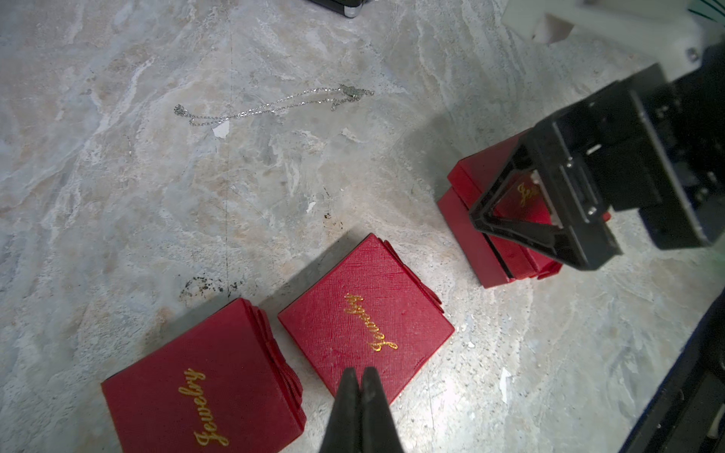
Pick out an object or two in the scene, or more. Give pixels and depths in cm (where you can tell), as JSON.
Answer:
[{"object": "necklace", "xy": [273, 102]}, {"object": "bare tabletop", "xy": [137, 202], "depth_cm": 21.1}, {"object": "closed red box", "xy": [365, 318], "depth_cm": 16.8}]

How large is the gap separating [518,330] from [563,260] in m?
0.107

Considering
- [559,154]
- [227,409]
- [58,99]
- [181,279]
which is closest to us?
[559,154]

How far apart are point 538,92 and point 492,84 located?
0.055 metres

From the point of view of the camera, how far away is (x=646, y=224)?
0.114 metres

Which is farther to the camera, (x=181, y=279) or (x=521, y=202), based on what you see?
(x=181, y=279)

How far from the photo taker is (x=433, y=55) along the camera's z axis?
30.1cm

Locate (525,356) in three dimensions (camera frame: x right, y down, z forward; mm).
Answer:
(130, 98, 205)

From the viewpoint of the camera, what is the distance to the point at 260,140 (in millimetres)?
242

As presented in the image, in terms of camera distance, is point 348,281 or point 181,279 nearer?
point 348,281

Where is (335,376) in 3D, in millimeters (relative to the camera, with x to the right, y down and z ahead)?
(-17, 87, 156)

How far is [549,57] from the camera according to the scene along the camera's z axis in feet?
1.046

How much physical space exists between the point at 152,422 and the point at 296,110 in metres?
0.247

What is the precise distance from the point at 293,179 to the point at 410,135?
0.404 feet

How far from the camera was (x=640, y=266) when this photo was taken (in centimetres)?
24.2

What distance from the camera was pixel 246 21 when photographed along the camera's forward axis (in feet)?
0.947

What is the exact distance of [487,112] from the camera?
0.282 meters

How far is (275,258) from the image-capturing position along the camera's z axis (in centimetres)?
20.9
